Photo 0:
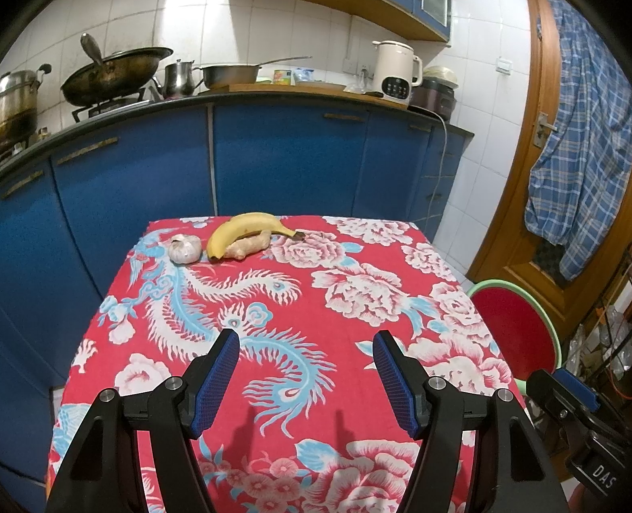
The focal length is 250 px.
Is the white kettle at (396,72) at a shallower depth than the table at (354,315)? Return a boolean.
False
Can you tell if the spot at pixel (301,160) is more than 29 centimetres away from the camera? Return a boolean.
True
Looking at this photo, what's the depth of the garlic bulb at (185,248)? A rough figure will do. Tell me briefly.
Depth: 33 centimetres.
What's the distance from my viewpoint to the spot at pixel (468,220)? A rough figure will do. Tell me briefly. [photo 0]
The spot at pixel (468,220) sits about 121 centimetres away.
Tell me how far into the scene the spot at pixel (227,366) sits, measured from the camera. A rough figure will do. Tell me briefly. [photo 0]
Looks like 9 centimetres.
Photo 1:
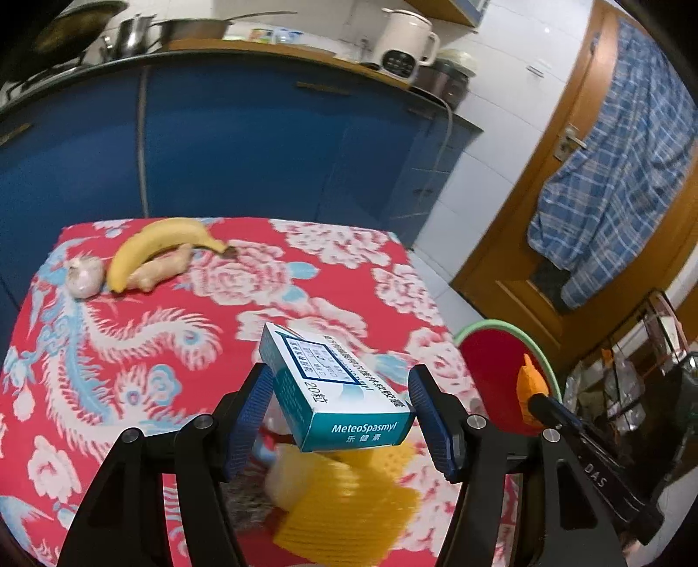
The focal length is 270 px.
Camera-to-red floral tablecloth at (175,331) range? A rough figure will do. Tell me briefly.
Estimated at 22 centimetres.
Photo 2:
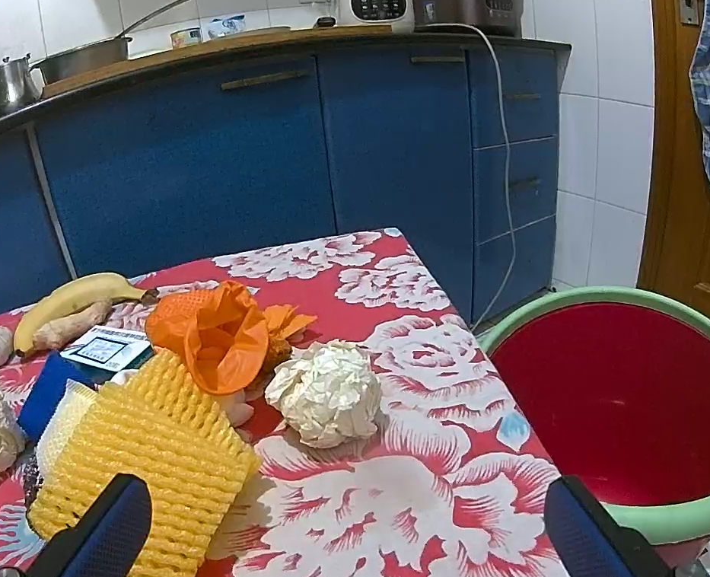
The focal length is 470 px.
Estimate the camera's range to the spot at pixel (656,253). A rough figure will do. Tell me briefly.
106 centimetres, roughly.
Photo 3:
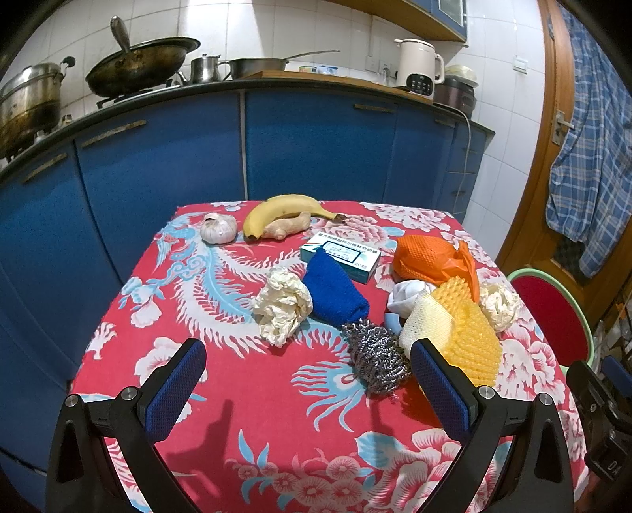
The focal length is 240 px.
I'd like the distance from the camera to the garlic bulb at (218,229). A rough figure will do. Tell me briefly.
Depth: 31 centimetres.
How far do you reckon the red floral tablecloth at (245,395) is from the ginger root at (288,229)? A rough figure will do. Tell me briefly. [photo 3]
Roughly 23 centimetres.
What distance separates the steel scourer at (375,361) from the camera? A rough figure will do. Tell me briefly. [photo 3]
Around 16 centimetres.
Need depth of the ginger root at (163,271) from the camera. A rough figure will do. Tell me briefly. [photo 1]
It's roughly 24 centimetres from the lens.
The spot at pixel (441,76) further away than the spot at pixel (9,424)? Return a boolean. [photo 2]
True
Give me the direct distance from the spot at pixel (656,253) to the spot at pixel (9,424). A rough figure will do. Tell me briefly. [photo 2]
About 134 centimetres apart.
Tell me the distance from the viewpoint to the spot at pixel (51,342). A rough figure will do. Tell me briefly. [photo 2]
It's about 37 centimetres away.
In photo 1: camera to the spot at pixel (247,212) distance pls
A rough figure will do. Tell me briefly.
It's roughly 59 centimetres from the lens.
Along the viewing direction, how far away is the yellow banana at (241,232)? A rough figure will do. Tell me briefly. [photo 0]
Depth: 40 centimetres.
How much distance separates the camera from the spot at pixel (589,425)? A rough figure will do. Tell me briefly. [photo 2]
Looks like 42 centimetres.
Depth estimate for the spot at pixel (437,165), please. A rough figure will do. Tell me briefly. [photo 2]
Roughly 97 centimetres from the viewpoint.
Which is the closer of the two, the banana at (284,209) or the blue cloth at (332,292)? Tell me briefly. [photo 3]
It looks like the blue cloth is nearer.
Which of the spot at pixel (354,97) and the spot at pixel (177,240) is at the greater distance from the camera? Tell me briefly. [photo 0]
The spot at pixel (354,97) lies farther out.
